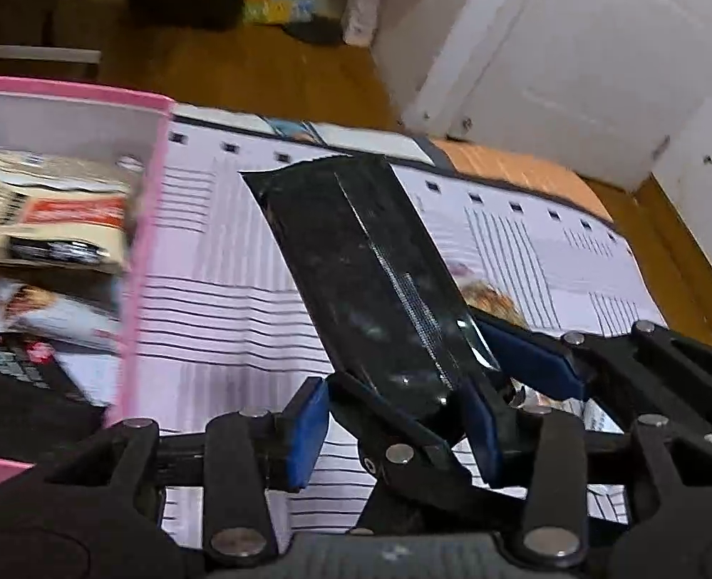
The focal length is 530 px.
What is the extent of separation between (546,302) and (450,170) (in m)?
0.191

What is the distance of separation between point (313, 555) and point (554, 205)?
0.619 metres

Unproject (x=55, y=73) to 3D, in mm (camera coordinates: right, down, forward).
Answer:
(-739, -508, 1068)

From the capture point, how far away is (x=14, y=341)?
0.291 m

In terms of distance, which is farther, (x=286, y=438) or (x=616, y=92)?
(x=616, y=92)

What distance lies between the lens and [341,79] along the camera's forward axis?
148.5 centimetres

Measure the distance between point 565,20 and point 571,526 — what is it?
1434mm

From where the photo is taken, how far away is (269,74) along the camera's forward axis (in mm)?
1377

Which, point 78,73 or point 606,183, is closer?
point 78,73

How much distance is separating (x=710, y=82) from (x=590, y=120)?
469 mm

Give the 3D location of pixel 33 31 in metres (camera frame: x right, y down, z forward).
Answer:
(-0.844, -0.643, 1.068)

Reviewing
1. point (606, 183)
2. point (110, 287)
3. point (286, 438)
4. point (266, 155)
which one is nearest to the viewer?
point (286, 438)

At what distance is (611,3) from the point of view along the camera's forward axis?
114.2cm

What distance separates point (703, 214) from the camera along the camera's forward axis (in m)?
1.467

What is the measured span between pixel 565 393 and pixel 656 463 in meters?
0.062

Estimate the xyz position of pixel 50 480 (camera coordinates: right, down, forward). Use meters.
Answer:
(-0.050, 0.032, 0.073)

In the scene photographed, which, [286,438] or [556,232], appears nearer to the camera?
[286,438]

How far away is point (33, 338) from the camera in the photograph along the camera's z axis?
0.298m

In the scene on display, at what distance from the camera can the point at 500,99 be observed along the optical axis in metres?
1.380

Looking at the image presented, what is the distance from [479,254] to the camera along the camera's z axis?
51.0cm

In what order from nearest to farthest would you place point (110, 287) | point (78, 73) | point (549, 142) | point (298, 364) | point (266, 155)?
point (110, 287)
point (298, 364)
point (266, 155)
point (78, 73)
point (549, 142)

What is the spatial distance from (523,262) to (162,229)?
1.135ft

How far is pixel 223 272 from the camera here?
40.2 centimetres
